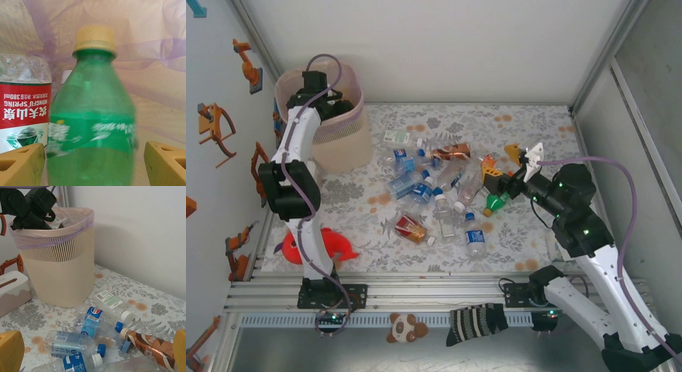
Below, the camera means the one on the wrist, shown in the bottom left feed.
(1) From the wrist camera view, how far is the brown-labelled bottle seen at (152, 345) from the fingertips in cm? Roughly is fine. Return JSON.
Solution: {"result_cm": 40}
